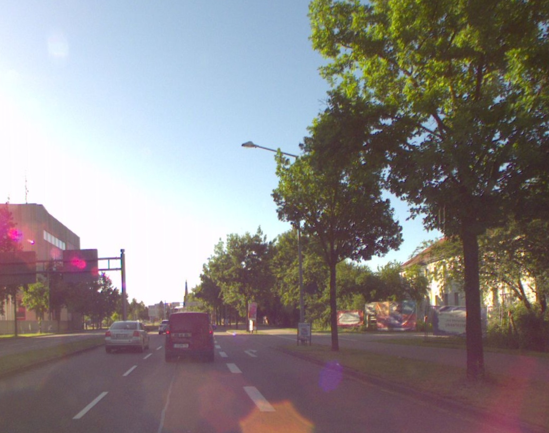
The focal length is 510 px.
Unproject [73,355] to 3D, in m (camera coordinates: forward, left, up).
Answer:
(19.53, 8.32, -5.56)

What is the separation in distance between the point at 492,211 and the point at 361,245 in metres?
9.30

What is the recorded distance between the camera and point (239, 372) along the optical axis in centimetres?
1384

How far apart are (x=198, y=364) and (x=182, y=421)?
9684 millimetres

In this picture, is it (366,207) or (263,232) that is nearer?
(366,207)

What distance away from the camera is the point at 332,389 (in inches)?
418

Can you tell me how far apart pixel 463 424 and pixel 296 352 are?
44.0ft

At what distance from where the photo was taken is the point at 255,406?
8482 millimetres

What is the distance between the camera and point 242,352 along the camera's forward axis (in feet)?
72.2

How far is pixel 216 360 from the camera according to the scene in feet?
58.8

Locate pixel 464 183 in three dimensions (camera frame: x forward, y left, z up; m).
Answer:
(10.32, -3.34, 0.51)

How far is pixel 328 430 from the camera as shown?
22.3 ft

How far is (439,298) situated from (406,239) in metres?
49.6

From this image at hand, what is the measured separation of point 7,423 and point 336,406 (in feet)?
17.6

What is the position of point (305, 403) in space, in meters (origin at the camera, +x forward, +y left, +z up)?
(8.72, -0.52, -3.21)

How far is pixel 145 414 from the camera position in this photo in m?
7.50

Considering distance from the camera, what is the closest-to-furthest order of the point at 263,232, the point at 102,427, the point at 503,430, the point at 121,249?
the point at 102,427 → the point at 503,430 → the point at 121,249 → the point at 263,232

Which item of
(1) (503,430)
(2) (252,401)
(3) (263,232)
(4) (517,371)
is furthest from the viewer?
(3) (263,232)

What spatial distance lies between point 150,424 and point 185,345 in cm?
991

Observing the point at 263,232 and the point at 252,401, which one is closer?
the point at 252,401

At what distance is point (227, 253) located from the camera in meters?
50.6

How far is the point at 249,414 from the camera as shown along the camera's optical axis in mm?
7751

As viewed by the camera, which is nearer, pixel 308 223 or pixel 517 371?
pixel 517 371
